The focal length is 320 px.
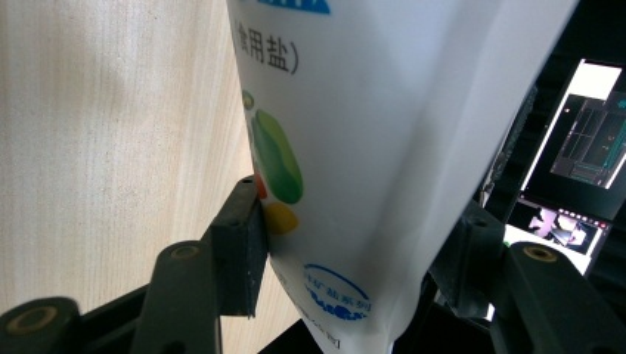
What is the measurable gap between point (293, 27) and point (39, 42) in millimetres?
136

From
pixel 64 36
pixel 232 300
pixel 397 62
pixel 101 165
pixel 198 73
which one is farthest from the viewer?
pixel 198 73

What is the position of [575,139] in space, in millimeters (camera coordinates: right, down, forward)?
(1040, -147, 1261)

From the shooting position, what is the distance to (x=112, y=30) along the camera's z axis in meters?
0.15

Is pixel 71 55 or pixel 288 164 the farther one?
pixel 71 55

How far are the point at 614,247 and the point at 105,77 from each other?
6.027 feet

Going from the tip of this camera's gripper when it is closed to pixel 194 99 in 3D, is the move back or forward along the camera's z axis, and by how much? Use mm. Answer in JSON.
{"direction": "forward", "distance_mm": 82}

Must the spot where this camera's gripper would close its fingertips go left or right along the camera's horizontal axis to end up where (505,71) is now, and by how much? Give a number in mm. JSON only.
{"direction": "right", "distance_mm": 21}

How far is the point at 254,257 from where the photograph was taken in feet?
0.26

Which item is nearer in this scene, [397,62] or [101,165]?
[397,62]

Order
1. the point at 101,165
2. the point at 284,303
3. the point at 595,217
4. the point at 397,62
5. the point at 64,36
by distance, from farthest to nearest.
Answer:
1. the point at 595,217
2. the point at 284,303
3. the point at 101,165
4. the point at 64,36
5. the point at 397,62

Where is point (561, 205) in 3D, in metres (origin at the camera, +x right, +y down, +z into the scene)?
(1.048, 0.123, 1.338)

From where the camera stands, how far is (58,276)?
0.17 m

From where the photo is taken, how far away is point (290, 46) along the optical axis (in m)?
0.05

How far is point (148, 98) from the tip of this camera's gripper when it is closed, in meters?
0.12

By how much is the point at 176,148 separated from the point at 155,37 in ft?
0.21

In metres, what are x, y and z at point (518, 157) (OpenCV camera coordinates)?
(0.892, -0.084, 1.377)

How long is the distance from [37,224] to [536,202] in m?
1.66

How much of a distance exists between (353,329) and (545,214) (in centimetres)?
163.4

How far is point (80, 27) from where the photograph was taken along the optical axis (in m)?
0.14

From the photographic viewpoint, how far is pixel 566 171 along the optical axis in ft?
4.27

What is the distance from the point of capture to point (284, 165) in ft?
0.22

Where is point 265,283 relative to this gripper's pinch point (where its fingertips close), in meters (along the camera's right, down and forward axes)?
(-0.059, 0.108, 0.228)

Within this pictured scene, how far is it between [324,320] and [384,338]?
0.02 m

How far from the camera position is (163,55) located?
17.0cm

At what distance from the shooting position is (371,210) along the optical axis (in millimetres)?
64
